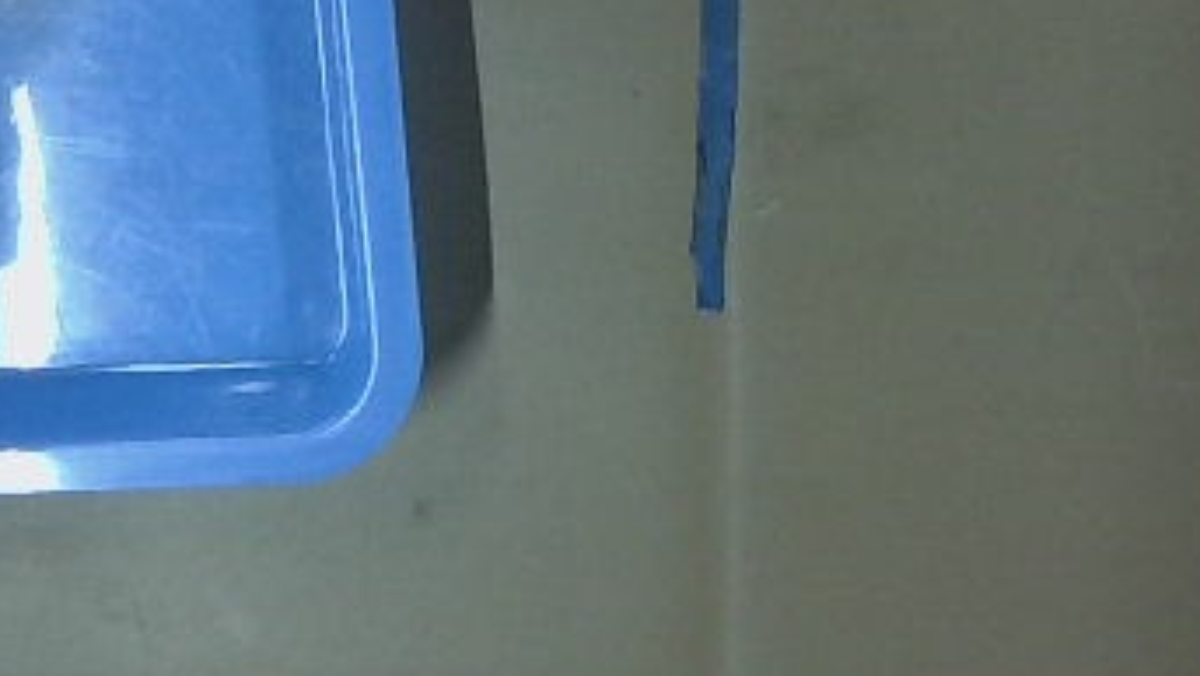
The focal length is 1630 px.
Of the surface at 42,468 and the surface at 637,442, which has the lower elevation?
surface at 637,442
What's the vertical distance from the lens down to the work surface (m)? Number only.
0.423
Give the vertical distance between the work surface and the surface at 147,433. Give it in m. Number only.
0.027
